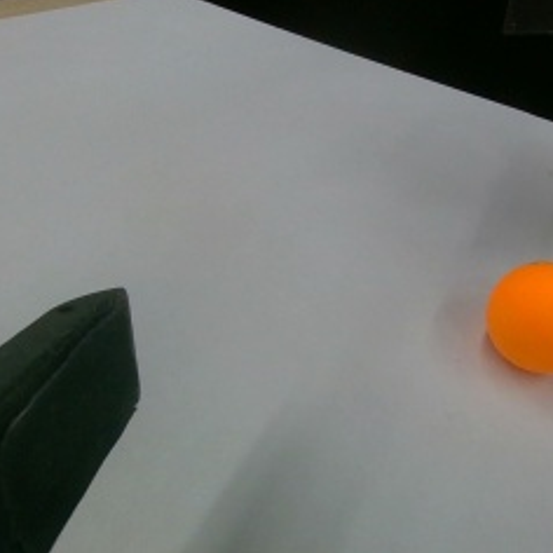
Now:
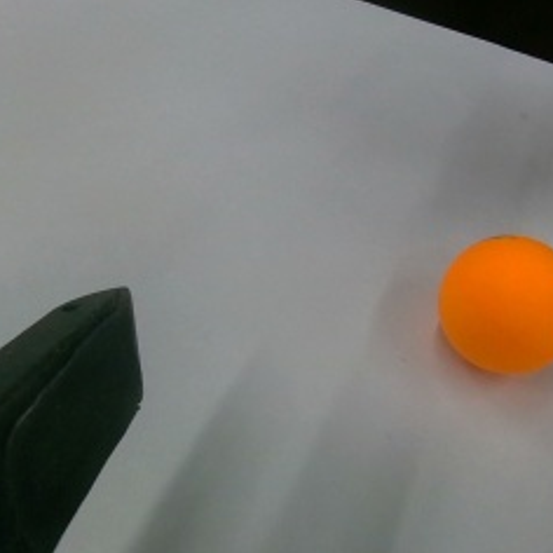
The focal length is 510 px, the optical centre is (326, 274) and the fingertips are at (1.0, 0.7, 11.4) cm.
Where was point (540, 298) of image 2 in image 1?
out of view
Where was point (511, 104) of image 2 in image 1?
[540, 163]
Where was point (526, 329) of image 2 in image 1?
out of view
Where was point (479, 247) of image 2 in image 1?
[519, 270]
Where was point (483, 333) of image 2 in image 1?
[524, 336]
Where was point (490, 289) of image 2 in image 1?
[530, 301]
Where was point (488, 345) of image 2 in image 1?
[528, 346]
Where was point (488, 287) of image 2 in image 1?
[528, 300]
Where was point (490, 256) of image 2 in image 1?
[528, 276]
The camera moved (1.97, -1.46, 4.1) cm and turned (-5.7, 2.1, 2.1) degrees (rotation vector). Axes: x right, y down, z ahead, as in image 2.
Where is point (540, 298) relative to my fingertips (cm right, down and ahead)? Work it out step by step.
Match in image 1: out of view, so can't triangulate
Depth by eye ≈ 13.2 cm
Right of the camera = (x - centre x) · depth / focal length = (540 - 326) · 13.2 / 510 = 5.5 cm
Down from the camera = (y - centre y) · depth / focal length = (298 - 274) · 13.2 / 510 = 0.6 cm
From the fingertips = (right, down, depth) - fingertips = (5.5, 0.6, 13.2) - (1.0, 0.7, 11.4) = (4.5, -0.1, 1.8) cm
Would the fingertips close on that exact spot? no
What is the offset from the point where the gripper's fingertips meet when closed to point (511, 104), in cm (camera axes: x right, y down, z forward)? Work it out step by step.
Match in image 1: (540, 163)
Lens distortion: small
Corrected for the turn = (540, 163) rotated by (5.7, -2.1, -2.1) degrees = (519, 103)
Parallax in x = 519 - 511 = 8 px, too small to triangulate
Depth by eye ≈ 28.0 cm
Right of the camera ≈ 10.3 cm
Down from the camera ≈ -9.4 cm
From the fingertips = (right, down, depth) - fingertips = (10.3, -9.4, 28.0) - (1.0, 0.7, 11.4) = (9.3, -10.1, 16.6) cm
Would the fingertips close on that exact spot? no
